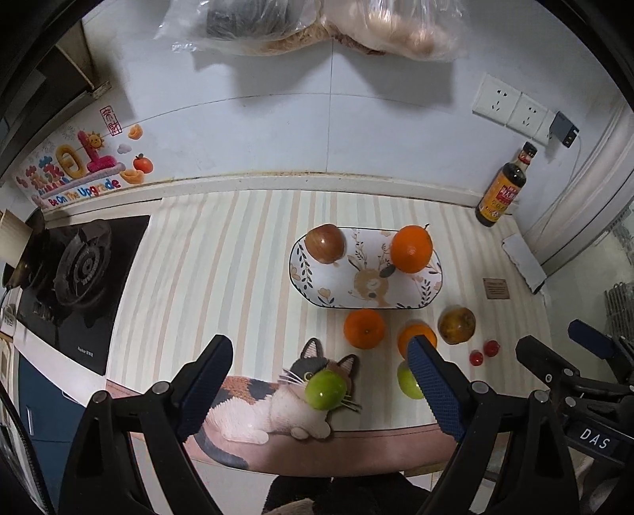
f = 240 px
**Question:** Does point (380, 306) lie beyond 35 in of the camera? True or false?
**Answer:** False

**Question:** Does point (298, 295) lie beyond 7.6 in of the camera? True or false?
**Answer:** True

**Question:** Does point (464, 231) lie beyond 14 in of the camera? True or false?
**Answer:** True

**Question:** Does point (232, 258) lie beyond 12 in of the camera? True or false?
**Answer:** True

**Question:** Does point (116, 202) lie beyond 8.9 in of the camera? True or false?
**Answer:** True

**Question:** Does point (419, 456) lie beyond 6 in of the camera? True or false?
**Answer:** True

